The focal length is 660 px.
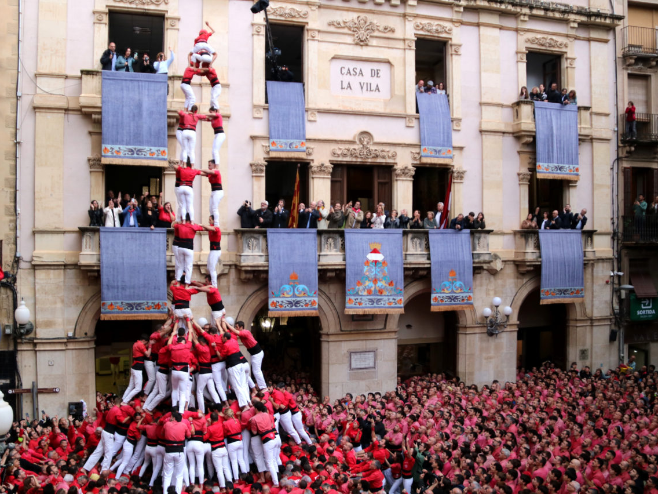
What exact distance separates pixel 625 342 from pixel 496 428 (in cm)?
1398

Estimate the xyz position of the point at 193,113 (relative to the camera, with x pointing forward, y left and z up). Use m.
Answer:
(16.55, 3.41, 3.35)

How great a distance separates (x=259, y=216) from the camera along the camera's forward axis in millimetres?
23029

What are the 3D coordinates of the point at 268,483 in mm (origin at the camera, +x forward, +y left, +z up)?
(14929, 1376, -5380)

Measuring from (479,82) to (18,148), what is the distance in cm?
1746

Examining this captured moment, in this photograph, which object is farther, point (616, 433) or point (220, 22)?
point (220, 22)

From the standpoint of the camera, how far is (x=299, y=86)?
2438 centimetres

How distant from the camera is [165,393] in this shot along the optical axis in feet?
52.1

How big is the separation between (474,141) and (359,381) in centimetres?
1063

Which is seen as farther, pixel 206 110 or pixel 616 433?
pixel 206 110

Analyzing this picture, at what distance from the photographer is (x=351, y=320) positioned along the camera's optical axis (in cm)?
2439

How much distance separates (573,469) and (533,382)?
11.0m

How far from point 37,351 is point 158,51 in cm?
1257

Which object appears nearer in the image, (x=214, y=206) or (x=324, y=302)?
(x=214, y=206)

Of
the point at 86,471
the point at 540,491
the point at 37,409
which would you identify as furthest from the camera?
the point at 37,409

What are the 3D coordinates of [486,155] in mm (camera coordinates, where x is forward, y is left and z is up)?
(26607, -6408, 3726)

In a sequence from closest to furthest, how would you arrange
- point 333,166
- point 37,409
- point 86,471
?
point 86,471 < point 37,409 < point 333,166

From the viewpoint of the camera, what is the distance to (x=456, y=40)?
86.7ft

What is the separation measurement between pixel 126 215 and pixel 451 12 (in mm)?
15090

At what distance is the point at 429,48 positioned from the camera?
1065 inches

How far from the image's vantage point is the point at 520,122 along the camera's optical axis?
2655cm

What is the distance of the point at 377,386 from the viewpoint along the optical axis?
2460 cm

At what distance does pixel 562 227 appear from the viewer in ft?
87.8
